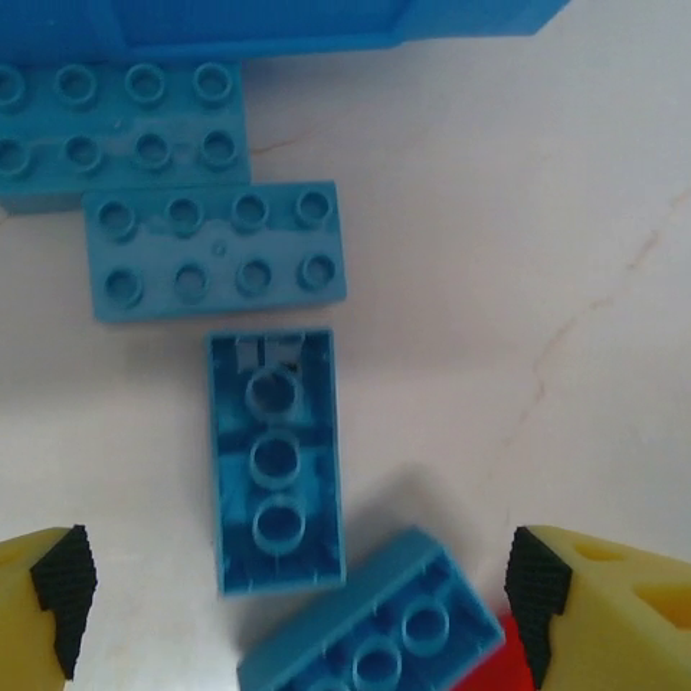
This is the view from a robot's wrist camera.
1. How wide is the blue brick located at (269, 380), so I know how far to open the claw? No need to be exact. Spell it out.
Thirty millimetres
2. Longest side of the blue brick located at (269, 380) — how long? No need to be exact. Spell it out.
Sixty-three millimetres
3. Depth reading at the blue brick located at (269, 380)? No need to be exact. Spell it out.
One hundred forty-one millimetres
